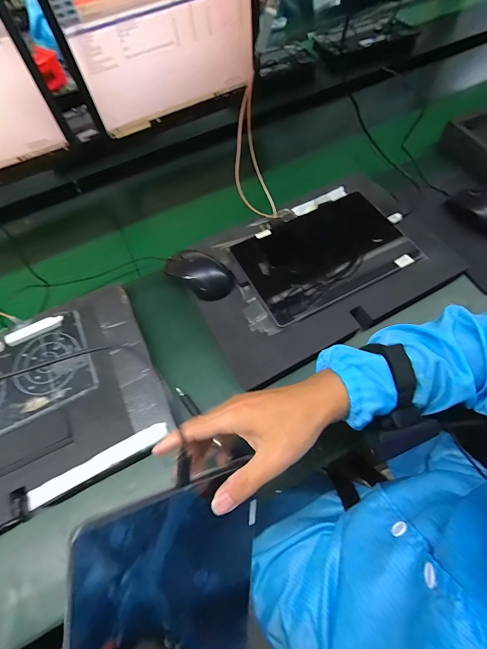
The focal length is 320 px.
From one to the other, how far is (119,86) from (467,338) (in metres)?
0.69

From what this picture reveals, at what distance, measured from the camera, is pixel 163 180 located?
27.16 inches

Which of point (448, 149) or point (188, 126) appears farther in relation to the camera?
point (188, 126)

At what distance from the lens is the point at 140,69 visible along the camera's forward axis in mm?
586

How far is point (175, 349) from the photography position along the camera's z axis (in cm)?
47.2

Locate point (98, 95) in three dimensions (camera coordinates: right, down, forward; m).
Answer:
(-0.261, -0.414, 0.586)

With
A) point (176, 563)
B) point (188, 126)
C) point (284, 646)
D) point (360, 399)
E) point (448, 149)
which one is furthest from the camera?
point (188, 126)

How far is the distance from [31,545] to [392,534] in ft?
1.38

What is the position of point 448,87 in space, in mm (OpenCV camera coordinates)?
(645, -744, 1019)

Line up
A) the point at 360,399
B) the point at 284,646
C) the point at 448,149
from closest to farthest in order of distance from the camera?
1. the point at 360,399
2. the point at 284,646
3. the point at 448,149

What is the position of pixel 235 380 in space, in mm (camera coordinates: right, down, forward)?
(-12, 79, 456)

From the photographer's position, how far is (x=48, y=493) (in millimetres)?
377

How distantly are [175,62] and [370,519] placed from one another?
81.6 cm

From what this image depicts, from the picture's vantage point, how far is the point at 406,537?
364 mm

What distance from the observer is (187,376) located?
0.46 meters

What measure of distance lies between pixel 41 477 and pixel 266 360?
1.023 ft

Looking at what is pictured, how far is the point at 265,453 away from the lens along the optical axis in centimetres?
28.1

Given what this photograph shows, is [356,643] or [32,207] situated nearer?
[356,643]

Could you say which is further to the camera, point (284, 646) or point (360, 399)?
point (284, 646)

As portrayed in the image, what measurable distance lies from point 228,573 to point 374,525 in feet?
0.62

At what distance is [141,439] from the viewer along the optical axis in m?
0.40

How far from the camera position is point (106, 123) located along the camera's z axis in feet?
2.05

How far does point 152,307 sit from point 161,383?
142 millimetres
